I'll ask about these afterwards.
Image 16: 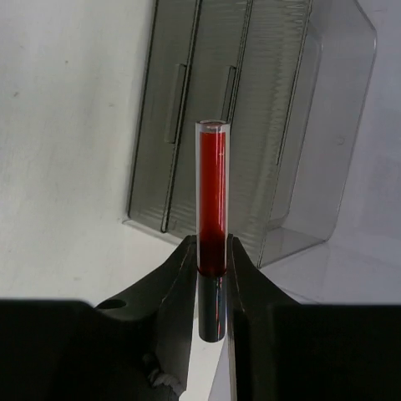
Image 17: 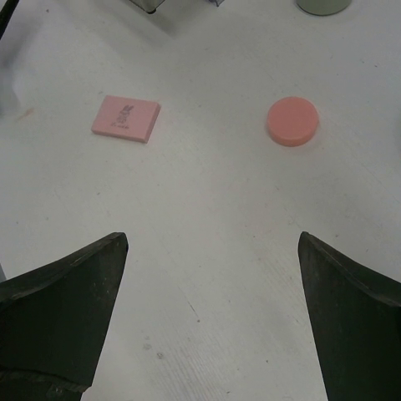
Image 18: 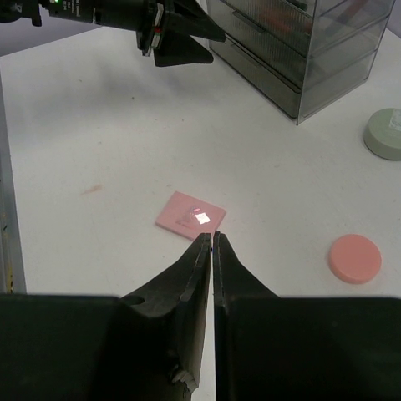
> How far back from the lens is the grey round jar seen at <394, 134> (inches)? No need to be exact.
Roughly 17 in.
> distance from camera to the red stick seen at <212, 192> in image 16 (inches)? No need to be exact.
Its depth is about 5 in.
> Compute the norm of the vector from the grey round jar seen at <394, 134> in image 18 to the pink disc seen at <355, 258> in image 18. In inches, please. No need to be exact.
My estimate is 7 in.
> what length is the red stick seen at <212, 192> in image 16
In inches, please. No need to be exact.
Around 4 in, longest side.
